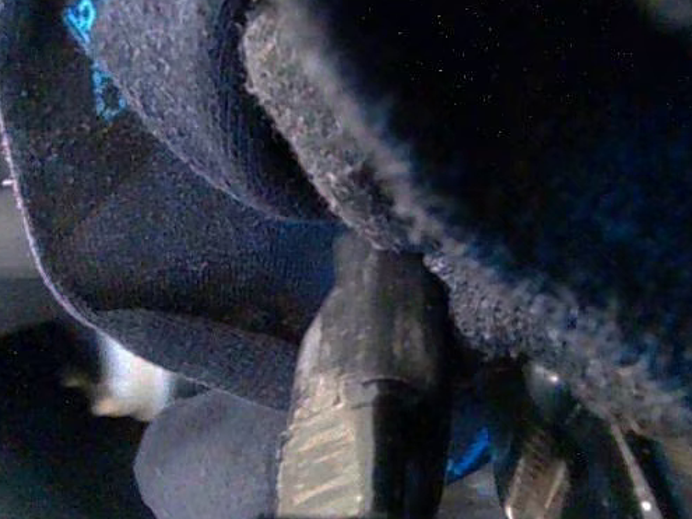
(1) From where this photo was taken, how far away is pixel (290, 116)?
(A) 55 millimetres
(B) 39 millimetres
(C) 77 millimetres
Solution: (A) 55 millimetres
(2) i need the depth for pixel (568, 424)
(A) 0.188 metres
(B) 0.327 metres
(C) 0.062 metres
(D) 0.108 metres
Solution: (C) 0.062 metres
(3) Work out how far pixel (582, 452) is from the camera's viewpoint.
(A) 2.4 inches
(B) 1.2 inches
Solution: (A) 2.4 inches
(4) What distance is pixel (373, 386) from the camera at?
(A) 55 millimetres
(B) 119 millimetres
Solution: (A) 55 millimetres
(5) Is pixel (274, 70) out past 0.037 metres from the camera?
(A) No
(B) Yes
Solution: (B) Yes
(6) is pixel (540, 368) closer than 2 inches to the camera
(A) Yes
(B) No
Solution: (B) No
